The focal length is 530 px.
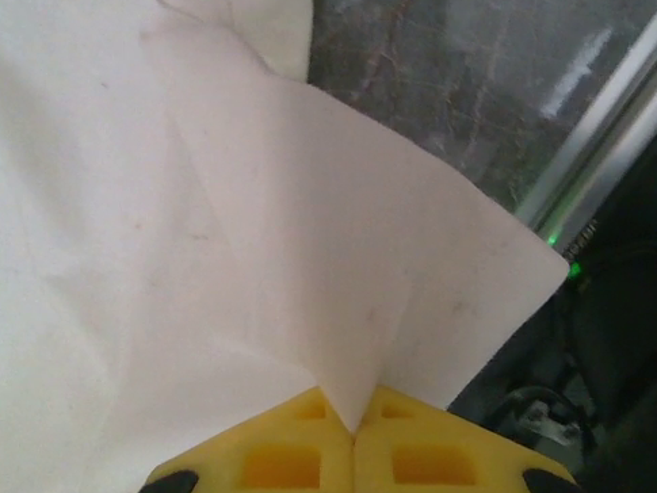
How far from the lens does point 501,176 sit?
0.20 m

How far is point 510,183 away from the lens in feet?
0.67

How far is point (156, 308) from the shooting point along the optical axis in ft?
0.76

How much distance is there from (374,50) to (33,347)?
8.25 inches

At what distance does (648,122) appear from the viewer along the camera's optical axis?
7.22 inches

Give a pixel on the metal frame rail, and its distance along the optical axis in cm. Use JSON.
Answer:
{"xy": [654, 53], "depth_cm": 17.4}

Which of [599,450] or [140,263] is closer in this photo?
[599,450]

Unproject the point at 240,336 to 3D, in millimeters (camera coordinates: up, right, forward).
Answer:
(-38, -37, 231)

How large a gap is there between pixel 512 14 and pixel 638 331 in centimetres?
11.3

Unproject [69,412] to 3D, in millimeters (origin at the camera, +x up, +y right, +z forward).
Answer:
(-80, -126, 269)

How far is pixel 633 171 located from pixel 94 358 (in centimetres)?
24.4

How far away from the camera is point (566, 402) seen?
0.794ft

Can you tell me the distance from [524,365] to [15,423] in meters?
0.25

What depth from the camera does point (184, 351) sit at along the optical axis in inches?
9.33

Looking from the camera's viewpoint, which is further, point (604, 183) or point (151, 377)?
point (151, 377)

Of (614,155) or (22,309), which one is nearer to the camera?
(614,155)

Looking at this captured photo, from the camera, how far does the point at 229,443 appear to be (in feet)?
0.24

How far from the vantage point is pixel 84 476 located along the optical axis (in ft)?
0.91
